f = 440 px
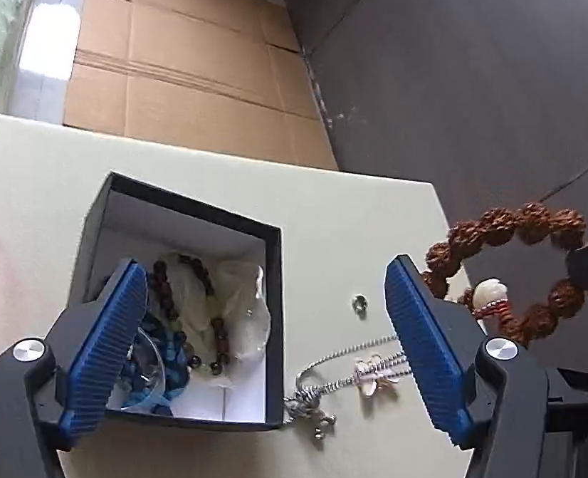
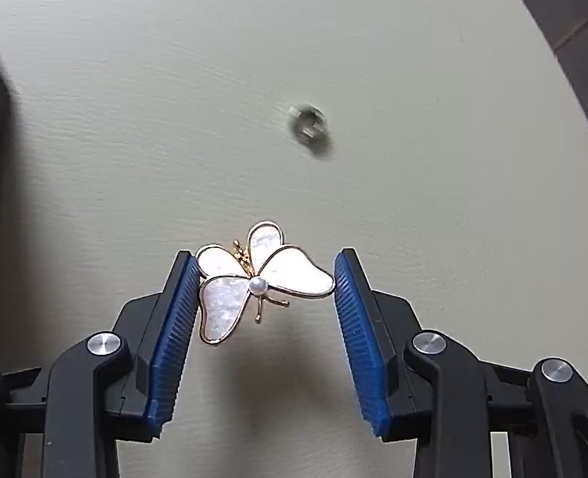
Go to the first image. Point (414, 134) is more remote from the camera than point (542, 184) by 9.8 in.
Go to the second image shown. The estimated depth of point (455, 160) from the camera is 7.3 in.
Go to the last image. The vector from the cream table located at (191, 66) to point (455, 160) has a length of 4.8 in.
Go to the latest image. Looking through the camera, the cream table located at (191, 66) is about 6.4 in away.
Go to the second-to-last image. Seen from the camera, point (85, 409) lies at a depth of 2.9 in.
